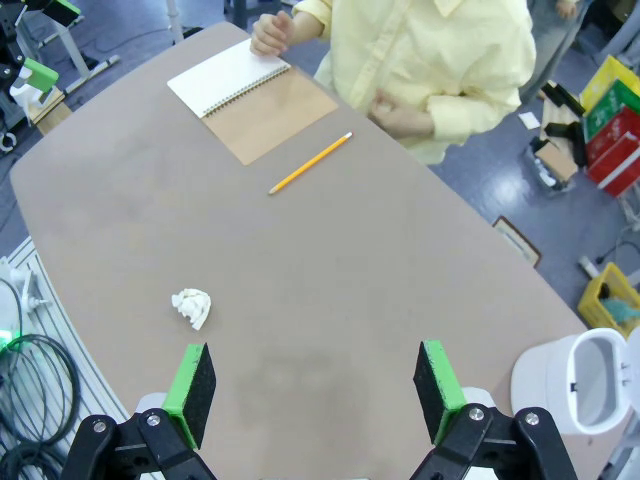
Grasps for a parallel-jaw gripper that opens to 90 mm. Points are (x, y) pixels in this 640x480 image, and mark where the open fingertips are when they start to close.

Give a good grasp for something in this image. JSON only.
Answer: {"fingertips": [[166, 298], [219, 314]]}

